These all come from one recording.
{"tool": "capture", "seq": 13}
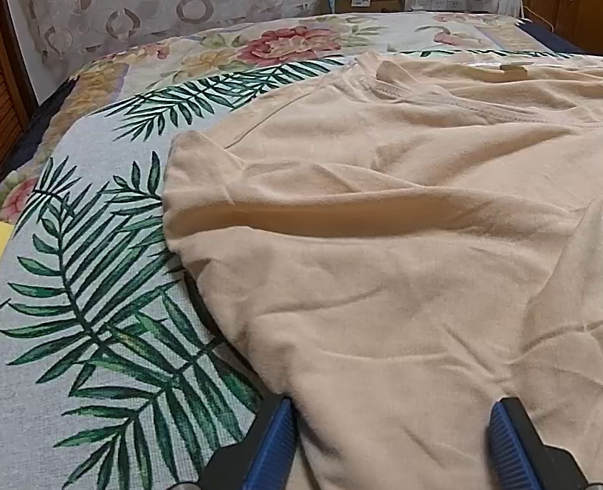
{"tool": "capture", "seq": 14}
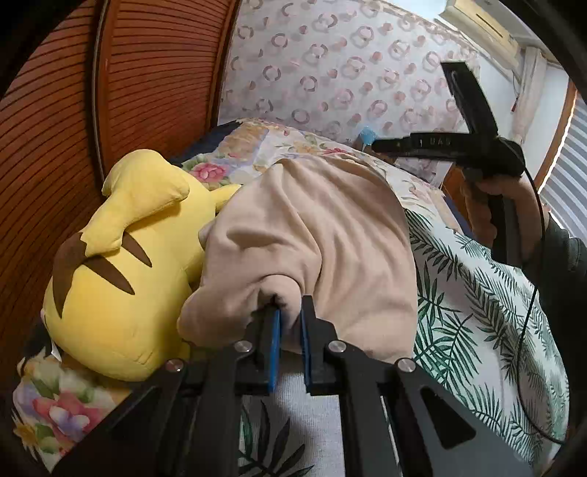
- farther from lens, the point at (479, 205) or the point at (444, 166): point at (444, 166)
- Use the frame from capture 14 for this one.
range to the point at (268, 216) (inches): 6.3
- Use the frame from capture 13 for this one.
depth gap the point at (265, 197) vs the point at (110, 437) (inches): 1.5
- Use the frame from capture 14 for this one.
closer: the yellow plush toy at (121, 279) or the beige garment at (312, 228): beige garment
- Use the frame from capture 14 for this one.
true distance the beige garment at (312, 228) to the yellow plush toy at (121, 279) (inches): 9.0
